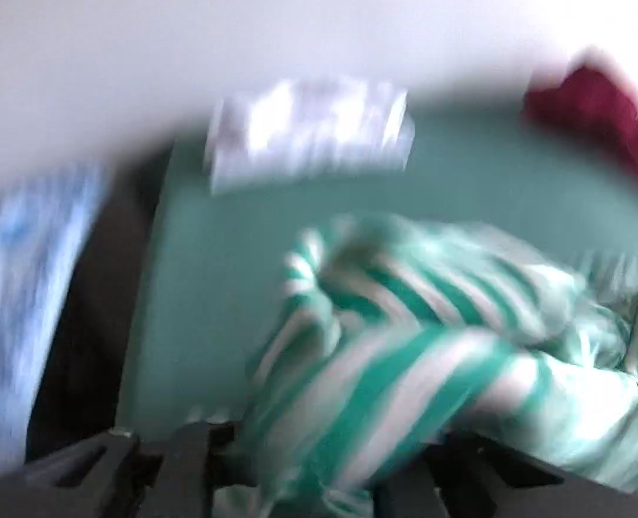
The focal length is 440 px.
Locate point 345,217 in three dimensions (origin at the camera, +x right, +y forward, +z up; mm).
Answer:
(24, 396, 38)

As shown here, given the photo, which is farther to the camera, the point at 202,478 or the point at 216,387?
the point at 216,387

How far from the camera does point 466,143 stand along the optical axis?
1.587 feet

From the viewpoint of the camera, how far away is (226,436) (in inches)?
3.79

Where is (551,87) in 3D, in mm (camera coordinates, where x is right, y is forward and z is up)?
(326, 520, 246)

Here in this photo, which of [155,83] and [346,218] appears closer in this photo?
[346,218]

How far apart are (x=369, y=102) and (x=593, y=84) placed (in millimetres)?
325

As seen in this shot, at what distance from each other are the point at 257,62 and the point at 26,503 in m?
0.604

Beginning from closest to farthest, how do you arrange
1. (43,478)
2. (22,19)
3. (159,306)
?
1. (43,478)
2. (159,306)
3. (22,19)

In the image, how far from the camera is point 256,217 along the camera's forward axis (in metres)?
0.408

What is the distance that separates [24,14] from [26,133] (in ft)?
0.644

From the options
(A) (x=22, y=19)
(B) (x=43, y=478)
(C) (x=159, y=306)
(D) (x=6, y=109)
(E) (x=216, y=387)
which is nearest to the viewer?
(B) (x=43, y=478)

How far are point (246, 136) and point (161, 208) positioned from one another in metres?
0.120

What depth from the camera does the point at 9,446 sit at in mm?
281

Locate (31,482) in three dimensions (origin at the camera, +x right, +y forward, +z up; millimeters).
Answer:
(-53, 60, -40)

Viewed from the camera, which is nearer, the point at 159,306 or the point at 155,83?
the point at 159,306

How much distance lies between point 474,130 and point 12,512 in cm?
55.6

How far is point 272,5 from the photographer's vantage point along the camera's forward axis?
0.515 metres

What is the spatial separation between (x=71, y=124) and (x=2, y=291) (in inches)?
11.95

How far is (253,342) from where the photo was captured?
30.5cm

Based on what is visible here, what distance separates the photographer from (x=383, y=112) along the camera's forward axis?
18.91 inches

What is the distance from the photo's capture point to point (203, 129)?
1.836ft

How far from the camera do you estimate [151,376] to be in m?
0.290
